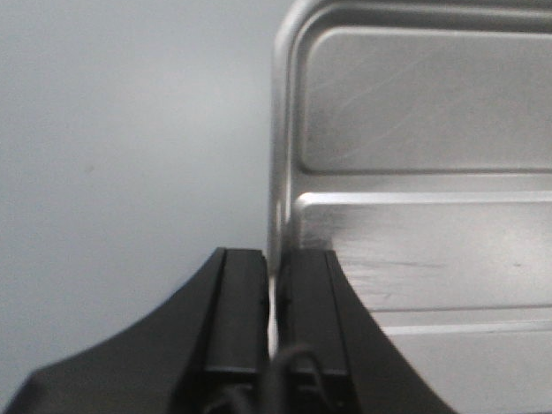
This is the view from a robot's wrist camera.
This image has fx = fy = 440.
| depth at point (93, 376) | 6.2 cm |
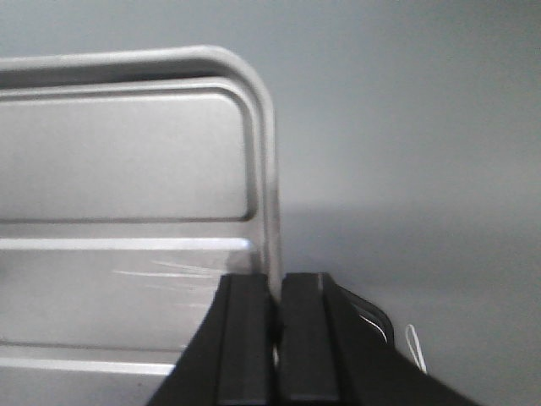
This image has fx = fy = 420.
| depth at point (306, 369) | 8.0 cm |
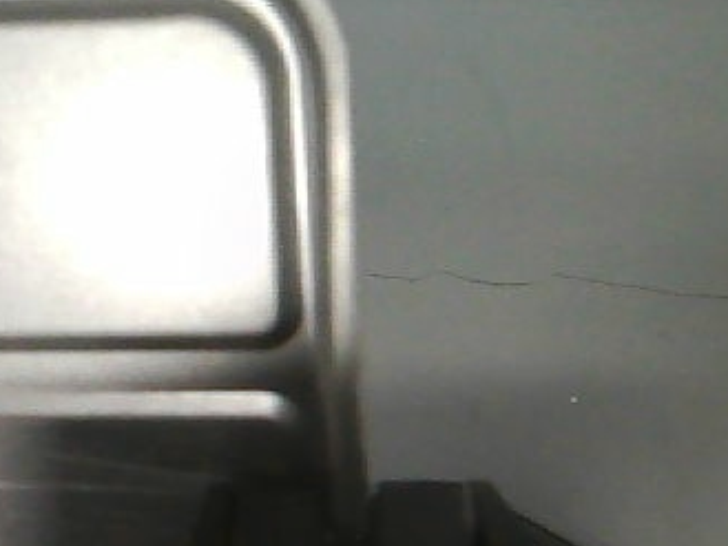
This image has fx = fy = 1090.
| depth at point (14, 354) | 14.1 cm |
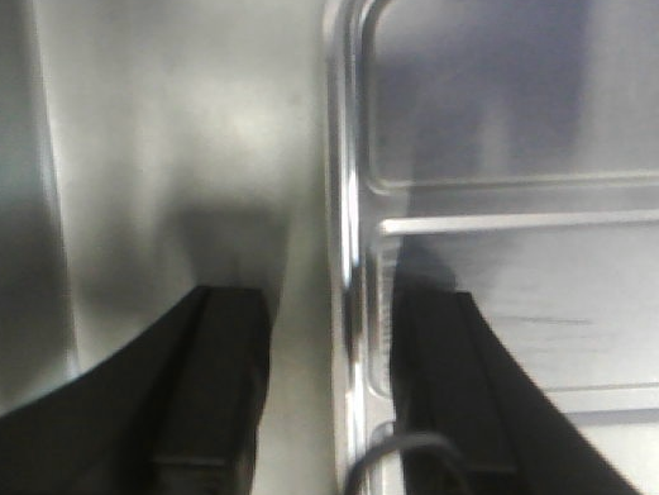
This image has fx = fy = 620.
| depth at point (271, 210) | 12.5 cm |
